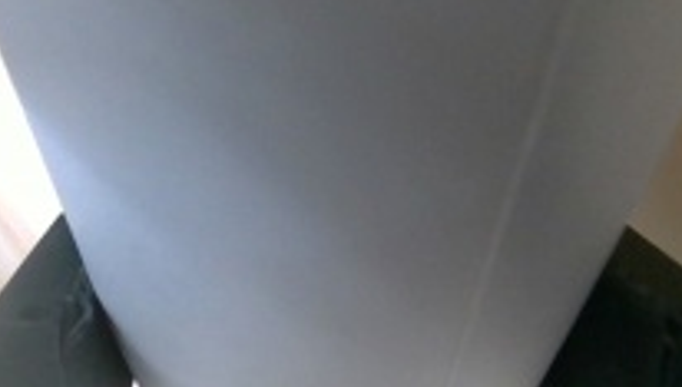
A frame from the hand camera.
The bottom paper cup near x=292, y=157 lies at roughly 5cm from the camera.
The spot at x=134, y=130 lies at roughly 5cm from the camera.
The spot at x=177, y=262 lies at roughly 6cm from the camera.
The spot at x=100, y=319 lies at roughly 8cm from the camera.
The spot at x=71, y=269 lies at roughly 8cm from the camera.
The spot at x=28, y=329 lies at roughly 7cm from the camera.
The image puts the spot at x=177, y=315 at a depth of 6cm.
